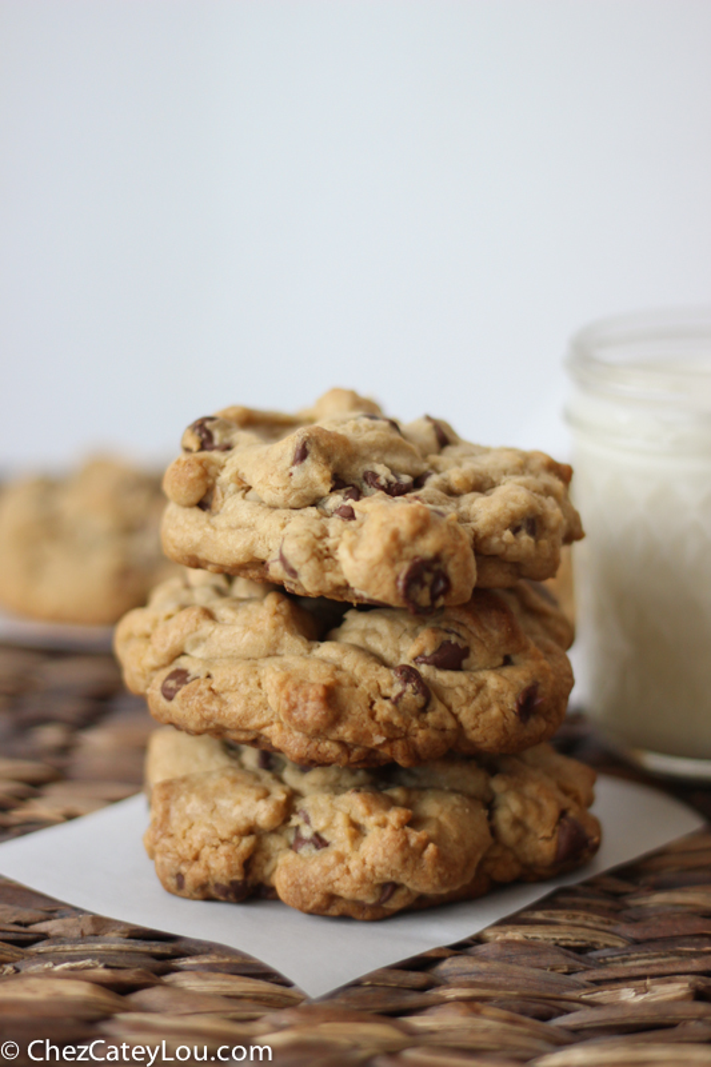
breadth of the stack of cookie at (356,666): 0.085 m
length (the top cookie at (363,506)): 0.079 m
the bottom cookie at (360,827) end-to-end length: 0.086 m
